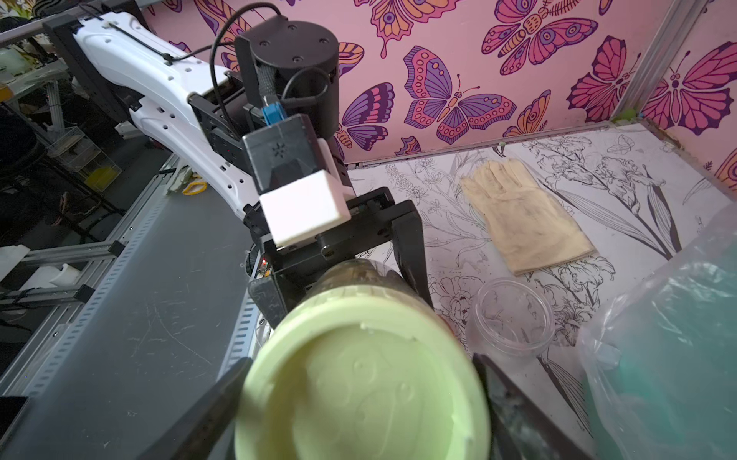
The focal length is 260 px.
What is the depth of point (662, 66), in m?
0.525
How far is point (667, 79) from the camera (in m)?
0.528
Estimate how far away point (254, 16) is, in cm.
50.8
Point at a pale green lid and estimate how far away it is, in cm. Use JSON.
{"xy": [362, 384], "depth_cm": 7.7}
